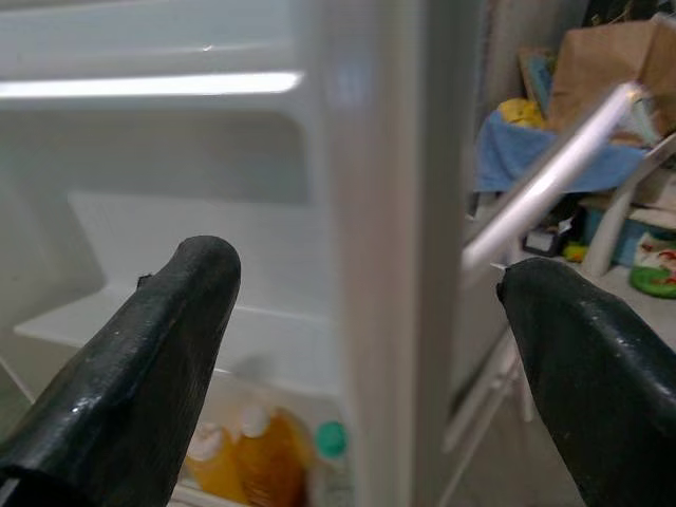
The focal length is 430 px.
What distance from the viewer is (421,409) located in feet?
1.159

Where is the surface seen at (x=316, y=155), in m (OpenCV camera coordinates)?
(-0.009, -0.040, 0.179)

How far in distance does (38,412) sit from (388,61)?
17.8 cm

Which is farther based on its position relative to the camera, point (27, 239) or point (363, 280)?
point (27, 239)

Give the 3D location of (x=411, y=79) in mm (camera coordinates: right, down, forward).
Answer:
(35, -80, 197)

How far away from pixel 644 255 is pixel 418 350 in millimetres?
1217

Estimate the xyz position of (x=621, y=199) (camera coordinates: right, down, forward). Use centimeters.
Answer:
(78.3, -14.1, 114.5)

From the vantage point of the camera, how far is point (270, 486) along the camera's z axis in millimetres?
432

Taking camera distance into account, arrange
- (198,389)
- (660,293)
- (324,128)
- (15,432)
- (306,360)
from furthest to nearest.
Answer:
(660,293)
(306,360)
(324,128)
(198,389)
(15,432)

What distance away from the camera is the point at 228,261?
9.5 cm

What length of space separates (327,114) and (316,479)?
1.275ft

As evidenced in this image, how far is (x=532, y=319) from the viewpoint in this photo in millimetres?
90

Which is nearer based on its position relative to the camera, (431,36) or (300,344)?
(431,36)

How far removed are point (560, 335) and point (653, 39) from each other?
1258mm

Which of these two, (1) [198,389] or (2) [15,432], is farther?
(1) [198,389]

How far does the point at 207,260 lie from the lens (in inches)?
3.46

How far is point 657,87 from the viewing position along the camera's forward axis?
3.432 ft

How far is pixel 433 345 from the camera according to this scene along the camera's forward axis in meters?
0.327

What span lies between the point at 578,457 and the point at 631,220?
1.391 m

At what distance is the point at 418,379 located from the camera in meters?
0.327

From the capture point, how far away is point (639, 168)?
1073 mm

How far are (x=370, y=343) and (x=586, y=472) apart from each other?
193 millimetres

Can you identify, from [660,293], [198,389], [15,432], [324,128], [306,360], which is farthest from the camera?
[660,293]
